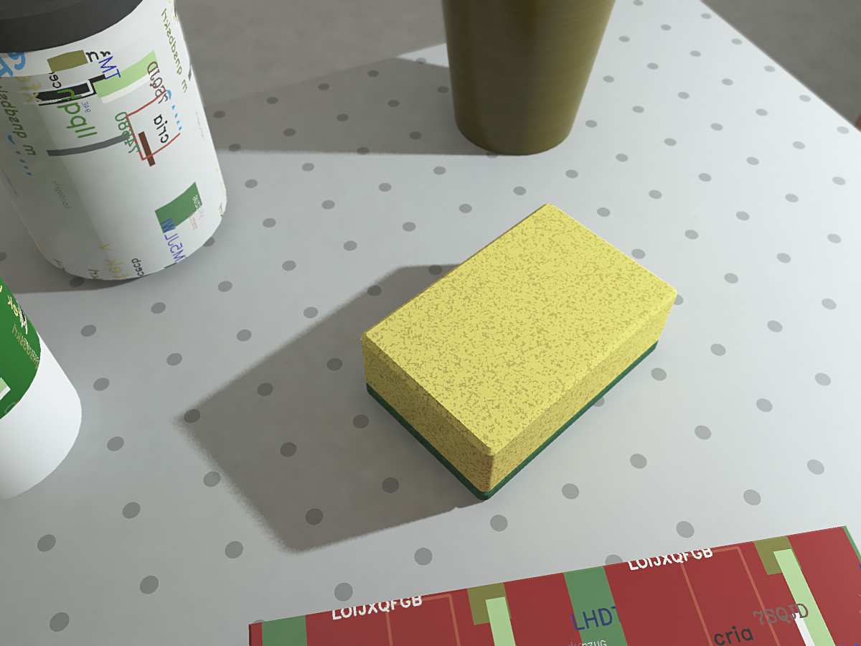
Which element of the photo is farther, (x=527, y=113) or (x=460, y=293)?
(x=527, y=113)

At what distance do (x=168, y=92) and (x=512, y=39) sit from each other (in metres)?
0.142

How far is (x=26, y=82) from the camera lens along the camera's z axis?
25.4 cm

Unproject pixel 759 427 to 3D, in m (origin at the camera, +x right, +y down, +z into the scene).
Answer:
(0.125, 0.040, 0.297)

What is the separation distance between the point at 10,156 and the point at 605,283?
0.727ft

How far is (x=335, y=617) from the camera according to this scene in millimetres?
217

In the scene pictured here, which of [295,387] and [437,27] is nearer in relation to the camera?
[295,387]

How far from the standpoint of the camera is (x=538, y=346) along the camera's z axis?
274 mm

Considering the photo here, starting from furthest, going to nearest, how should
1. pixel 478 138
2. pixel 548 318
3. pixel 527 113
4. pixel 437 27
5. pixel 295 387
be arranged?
pixel 437 27 > pixel 478 138 > pixel 527 113 > pixel 295 387 > pixel 548 318

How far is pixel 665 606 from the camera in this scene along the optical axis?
21.9 centimetres

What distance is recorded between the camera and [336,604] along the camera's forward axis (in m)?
0.256

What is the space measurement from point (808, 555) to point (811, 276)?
0.155 m

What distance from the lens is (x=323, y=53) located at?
6.477ft

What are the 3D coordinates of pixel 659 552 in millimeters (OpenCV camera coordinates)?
(78, 78, 267)

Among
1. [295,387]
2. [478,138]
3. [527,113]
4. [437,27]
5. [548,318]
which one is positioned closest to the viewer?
[548,318]

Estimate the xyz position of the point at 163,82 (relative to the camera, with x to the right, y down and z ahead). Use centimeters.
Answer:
(-9.7, -8.7, 28.5)

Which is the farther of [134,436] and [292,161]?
[292,161]

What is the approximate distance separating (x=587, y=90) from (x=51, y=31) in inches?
10.71

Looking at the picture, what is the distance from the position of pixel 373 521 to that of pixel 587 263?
0.408 feet

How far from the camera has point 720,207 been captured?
36.9 cm

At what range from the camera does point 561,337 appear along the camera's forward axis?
0.907 feet

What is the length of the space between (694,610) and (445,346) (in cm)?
11.4

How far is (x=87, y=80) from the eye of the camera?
10.27 inches
